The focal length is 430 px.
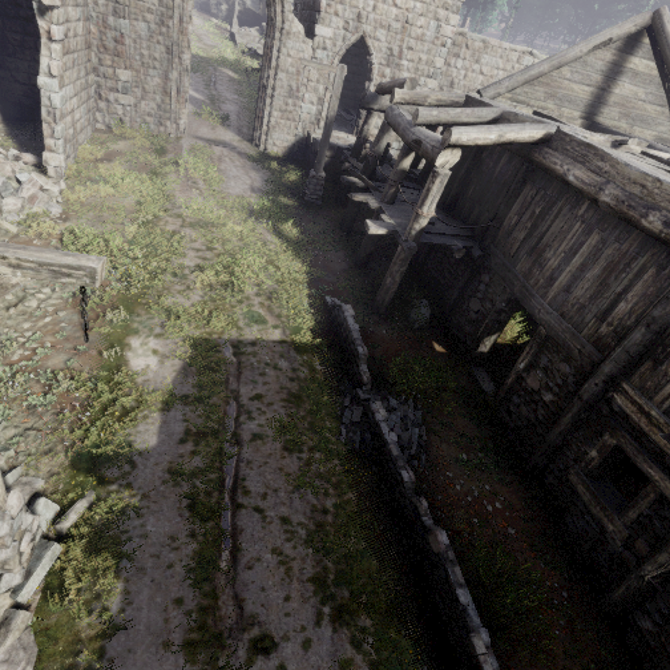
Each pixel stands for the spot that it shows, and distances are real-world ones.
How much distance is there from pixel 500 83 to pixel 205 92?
56.5ft

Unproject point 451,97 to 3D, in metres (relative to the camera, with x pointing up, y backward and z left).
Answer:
(7.26, -12.96, -3.51)

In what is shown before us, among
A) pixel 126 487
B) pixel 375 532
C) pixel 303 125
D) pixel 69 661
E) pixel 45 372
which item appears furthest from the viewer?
pixel 303 125

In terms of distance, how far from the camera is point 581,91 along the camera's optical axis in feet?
45.6

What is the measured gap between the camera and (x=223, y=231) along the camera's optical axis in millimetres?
13041

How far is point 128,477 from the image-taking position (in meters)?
6.70

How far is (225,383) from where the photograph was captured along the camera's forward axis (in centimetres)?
873

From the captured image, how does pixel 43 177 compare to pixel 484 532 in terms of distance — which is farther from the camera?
pixel 43 177

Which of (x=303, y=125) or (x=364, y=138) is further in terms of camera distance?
(x=303, y=125)

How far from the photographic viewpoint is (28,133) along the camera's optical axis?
14.9 meters

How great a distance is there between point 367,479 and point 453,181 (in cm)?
957

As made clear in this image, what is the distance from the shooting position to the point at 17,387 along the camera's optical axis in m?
7.39

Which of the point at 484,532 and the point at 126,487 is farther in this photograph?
the point at 484,532

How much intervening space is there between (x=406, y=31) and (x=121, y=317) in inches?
674

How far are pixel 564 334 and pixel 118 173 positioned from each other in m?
14.2

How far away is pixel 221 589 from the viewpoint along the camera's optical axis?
595 centimetres

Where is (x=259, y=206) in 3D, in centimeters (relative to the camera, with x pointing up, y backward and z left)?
(449, -1458, 265)

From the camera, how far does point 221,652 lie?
17.8ft

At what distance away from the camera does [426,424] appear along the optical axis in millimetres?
9523

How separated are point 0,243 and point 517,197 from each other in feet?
34.2

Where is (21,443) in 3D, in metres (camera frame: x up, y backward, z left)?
(-1.76, -6.76, 5.13)

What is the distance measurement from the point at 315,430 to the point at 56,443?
14.8ft

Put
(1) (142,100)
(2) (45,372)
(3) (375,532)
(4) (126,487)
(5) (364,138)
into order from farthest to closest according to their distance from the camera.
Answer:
(1) (142,100) > (5) (364,138) > (2) (45,372) > (3) (375,532) > (4) (126,487)
